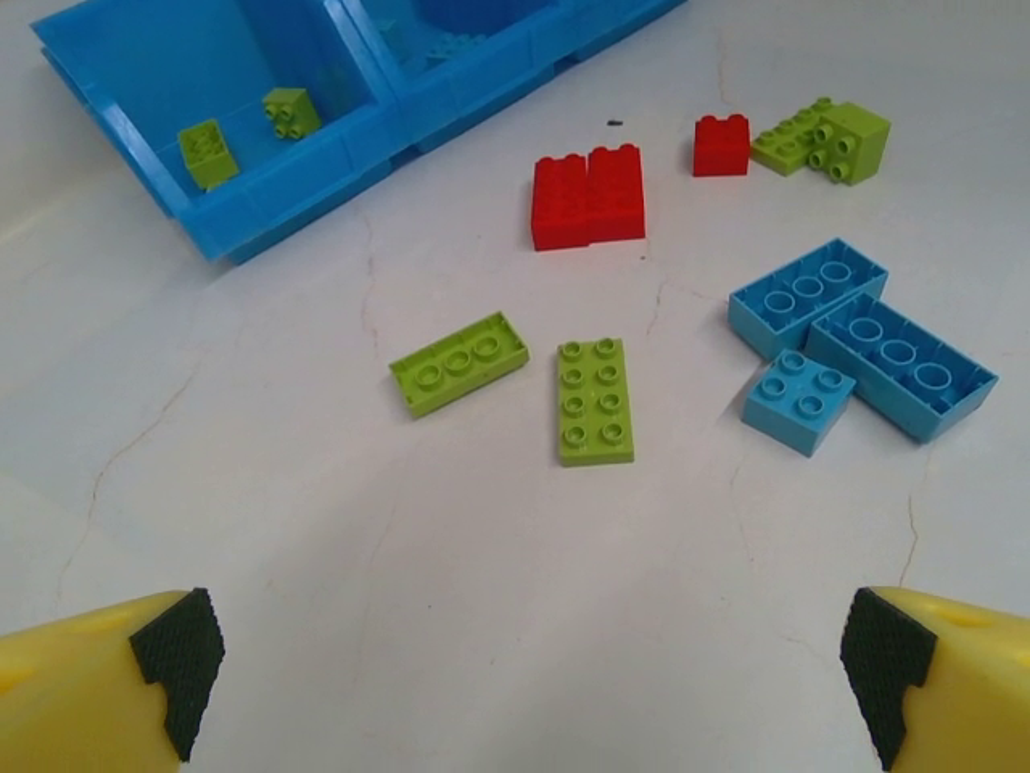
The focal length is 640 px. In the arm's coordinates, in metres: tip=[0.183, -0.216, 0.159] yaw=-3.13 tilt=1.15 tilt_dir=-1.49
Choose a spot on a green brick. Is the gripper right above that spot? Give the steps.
Green brick: at (485, 350)
Going straight down, the gripper lands: below the picture
Offset right in the picture ≈ -0.041 m
Offset up in the picture ≈ 0.183 m
Picture right, in the arm's axes = (cos(yaw), sin(yaw)) = (cos(-3.13), sin(-3.13)) = (-1.000, -0.012)
Picture up, in the arm's axes = (-sin(yaw), cos(yaw)) = (0.012, -1.000)
Move = offset right * picture right + offset up * picture up = -0.041 * (-1.000, -0.012) + 0.183 * (0.012, -1.000) = (0.043, -0.183) m
New position = tip + move = (0.183, -0.216) + (0.043, -0.183) = (0.226, -0.399) m
Distance to move = sqrt(0.043^2 + (-0.183)^2) = 0.188 m
Lined up (within 0.02 m)? 0.188 >= 0.02, so no
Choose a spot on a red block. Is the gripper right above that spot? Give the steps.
Red block: at (720, 144)
Going straight down, the gripper lands: below the picture
Offset right in the picture ≈ 0.099 m
Offset up in the picture ≈ 0.313 m
Picture right, in the arm's axes = (cos(yaw), sin(yaw)) = (cos(-3.13), sin(-3.13)) = (-1.000, -0.012)
Picture up, in the arm's axes = (-sin(yaw), cos(yaw)) = (0.012, -1.000)
Move = offset right * picture right + offset up * picture up = 0.099 * (-1.000, -0.012) + 0.313 * (0.012, -1.000) = (-0.095, -0.314) m
New position = tip + move = (0.183, -0.216) + (-0.095, -0.314) = (0.088, -0.530) m
Distance to move = sqrt((-0.095)^2 + (-0.314)^2) = 0.328 m
Lined up (within 0.02 m)? 0.328 >= 0.02, so no
